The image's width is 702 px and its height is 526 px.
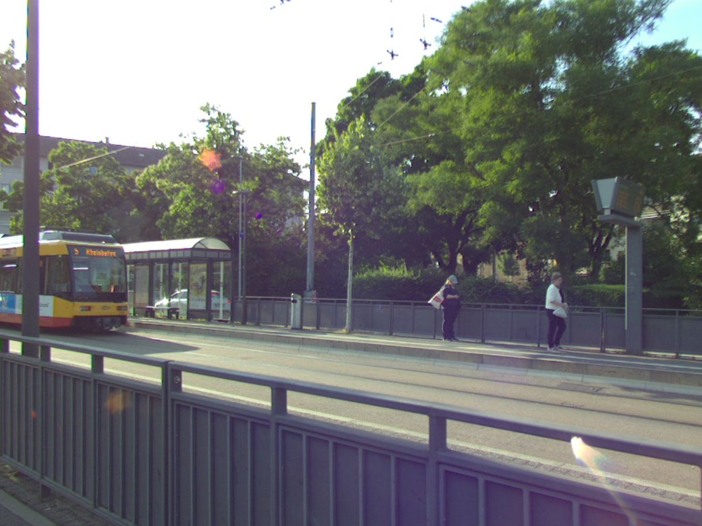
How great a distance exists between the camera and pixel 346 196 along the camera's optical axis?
15.9 metres

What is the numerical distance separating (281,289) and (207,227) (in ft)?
22.2

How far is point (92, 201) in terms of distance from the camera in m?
44.7

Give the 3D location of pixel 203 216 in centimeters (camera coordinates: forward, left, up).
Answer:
(3696, 930, 283)

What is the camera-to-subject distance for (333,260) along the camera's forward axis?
3512 centimetres

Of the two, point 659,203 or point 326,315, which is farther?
point 659,203

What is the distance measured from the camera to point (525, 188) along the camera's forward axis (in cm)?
2040

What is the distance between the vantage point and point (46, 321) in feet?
59.9

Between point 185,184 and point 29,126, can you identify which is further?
point 185,184

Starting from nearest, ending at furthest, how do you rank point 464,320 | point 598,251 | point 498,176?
point 464,320 → point 498,176 → point 598,251

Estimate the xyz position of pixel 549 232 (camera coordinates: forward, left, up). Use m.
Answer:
(20.48, -6.84, 1.01)

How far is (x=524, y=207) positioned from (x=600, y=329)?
10208 millimetres

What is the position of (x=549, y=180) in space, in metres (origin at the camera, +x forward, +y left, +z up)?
(20.16, -6.71, 2.72)

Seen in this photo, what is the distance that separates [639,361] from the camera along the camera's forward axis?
10424mm

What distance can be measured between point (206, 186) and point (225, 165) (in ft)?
5.87

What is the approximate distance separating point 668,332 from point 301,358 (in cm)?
759

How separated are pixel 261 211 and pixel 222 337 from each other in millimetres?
18785

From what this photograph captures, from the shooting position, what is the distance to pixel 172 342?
16873 mm

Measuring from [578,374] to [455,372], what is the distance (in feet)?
7.14

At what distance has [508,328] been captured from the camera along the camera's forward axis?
1423 centimetres

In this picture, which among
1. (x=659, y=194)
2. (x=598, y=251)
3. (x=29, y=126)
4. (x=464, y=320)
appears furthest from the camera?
(x=598, y=251)

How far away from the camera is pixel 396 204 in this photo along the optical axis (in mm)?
16217
